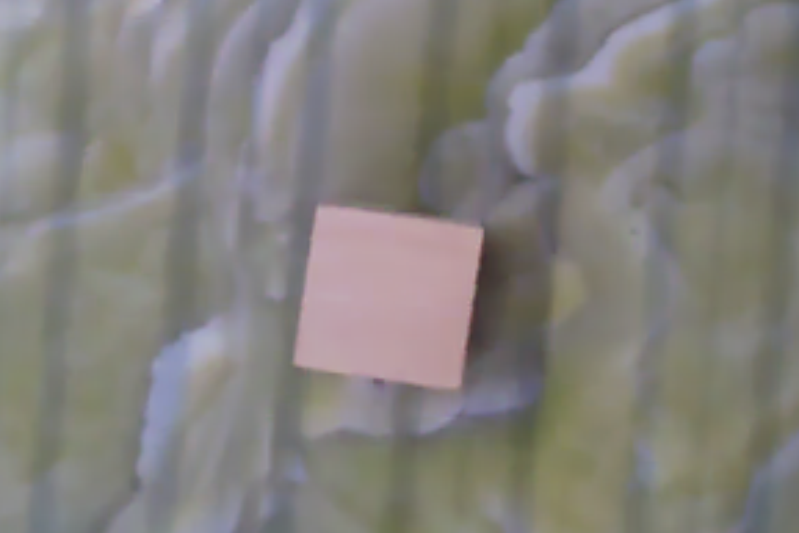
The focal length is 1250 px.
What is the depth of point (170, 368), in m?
0.420
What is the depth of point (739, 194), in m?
0.414
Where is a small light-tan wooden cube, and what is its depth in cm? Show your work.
Pixel: (393, 263)
Edge pixels: (305, 284), (471, 309)
Apparent span = √((471 - 305)² + (309 - 284)²) = 168 px
Physical span ≈ 5.0 cm
Distance = focal length × physical span / apparent span = 1250 × 5.0 / 168 = 37.2 cm
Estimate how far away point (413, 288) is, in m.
0.367
